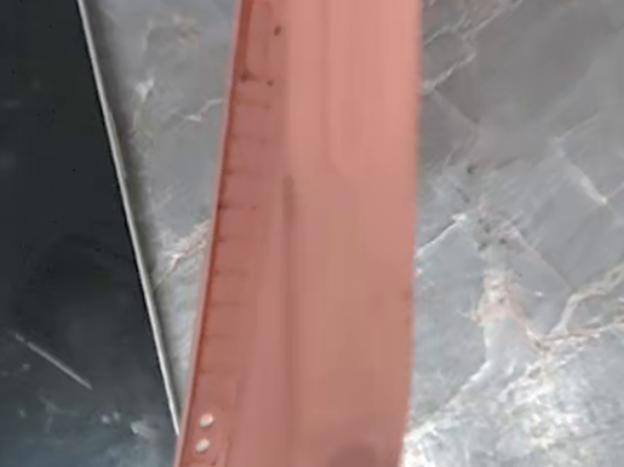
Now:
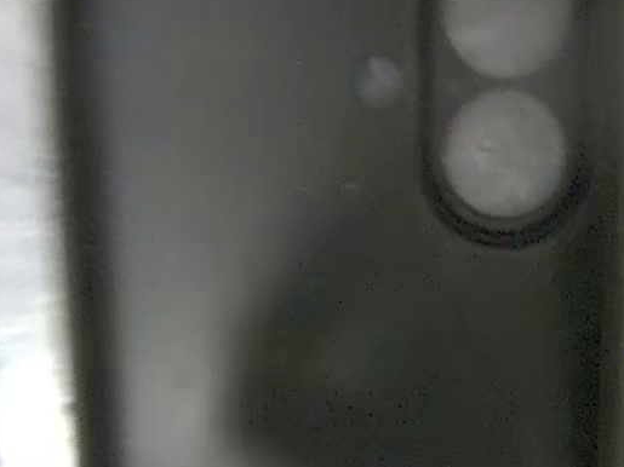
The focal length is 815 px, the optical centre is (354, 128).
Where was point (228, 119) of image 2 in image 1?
out of view
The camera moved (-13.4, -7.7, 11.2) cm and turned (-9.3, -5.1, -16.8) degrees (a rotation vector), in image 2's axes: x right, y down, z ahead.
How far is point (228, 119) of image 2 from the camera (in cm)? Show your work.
Same point in image 1: out of view, so can't triangulate
Depth ≈ 11.1 cm
